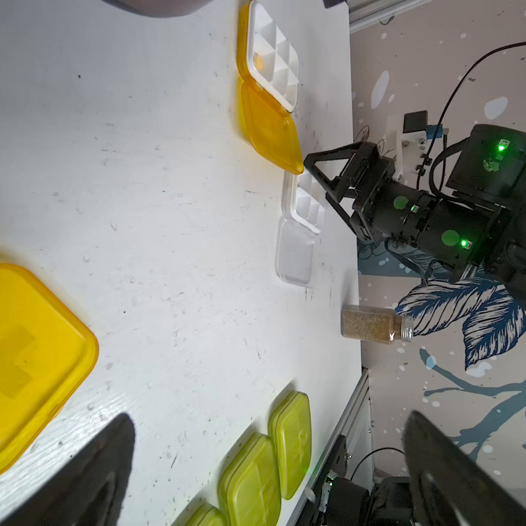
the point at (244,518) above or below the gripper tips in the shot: below
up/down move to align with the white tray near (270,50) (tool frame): 5 in up
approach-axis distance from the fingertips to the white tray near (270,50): 12 in
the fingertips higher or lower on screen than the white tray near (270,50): lower
